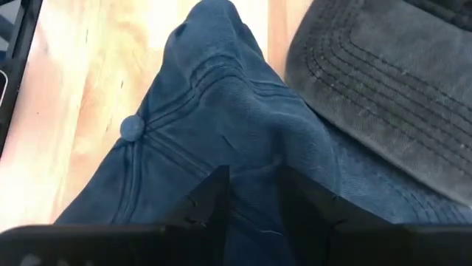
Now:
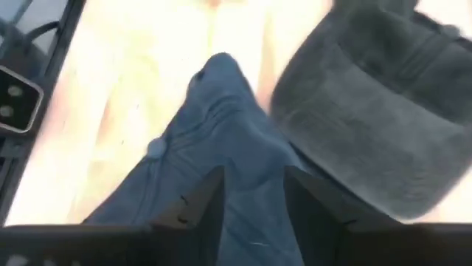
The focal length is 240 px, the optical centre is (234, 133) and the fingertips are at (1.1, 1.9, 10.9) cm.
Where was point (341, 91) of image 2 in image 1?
[384, 39]
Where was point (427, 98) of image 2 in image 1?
out of view
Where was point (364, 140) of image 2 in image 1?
[424, 102]
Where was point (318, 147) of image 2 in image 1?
[355, 116]
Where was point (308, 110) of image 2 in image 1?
[338, 68]
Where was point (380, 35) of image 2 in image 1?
out of view
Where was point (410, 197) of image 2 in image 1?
out of view
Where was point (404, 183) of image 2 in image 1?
out of view
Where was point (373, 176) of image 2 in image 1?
[440, 153]
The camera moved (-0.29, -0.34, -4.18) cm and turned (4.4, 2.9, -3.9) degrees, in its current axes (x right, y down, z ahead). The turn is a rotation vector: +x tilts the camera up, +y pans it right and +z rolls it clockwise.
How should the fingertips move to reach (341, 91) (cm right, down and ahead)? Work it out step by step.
Match in image 1: (384, 39)
Lens distortion: small
With the camera's turn undone = (384, 39) rotated by (-4.4, -2.9, 3.9) degrees = (369, 71)
Parallax in x = 369 - 341 = 28 px
Pixels from centre = 369 - 234 = 135 px
Depth = (focal length * move right - pixels from centre * move ahead) / parallax = (240 * (-0.29) - 135 * (-4.18)) / 28 = (-69.6 - (-564.3)) / 28 = 494.7 / 28 = 17.7 cm
Right of the camera = (x - centre x) * depth / focal length = (341 - 234) * 17.7 / 240 = 7.9 cm
Down from the camera = (y - centre y) * depth / focal length = (91 - 133) * 17.7 / 240 = -3.1 cm
From the fingertips = (right, down, depth) - fingertips = (7.9, -3.1, 17.7) - (1.1, 1.9, 10.9) = (6.8, -5.0, 6.8) cm
Between the fingers? no
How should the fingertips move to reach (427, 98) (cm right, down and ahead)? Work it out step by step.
Match in image 1: out of view, so can't triangulate
Estimated depth ≈ 16.1 cm
Right of the camera ≈ 13.2 cm
Down from the camera ≈ -2.4 cm
From the fingertips = (right, down, depth) - fingertips = (13.2, -2.4, 16.1) - (1.1, 1.9, 10.9) = (12.1, -4.3, 5.2) cm
Between the fingers? no
